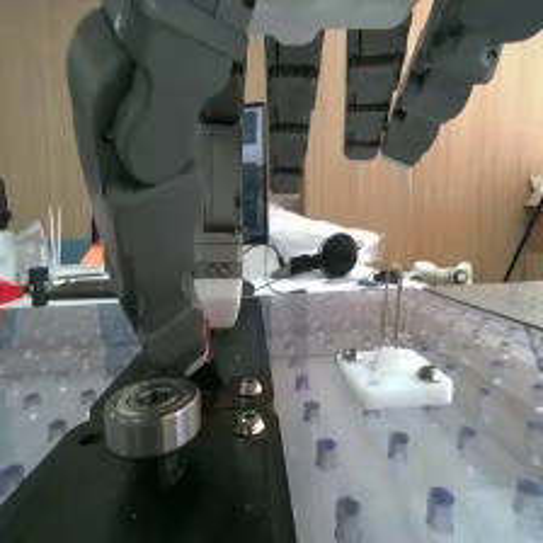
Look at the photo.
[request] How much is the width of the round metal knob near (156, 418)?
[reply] 0.022 m
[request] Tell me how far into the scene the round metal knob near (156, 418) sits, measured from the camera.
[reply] 0.078 m
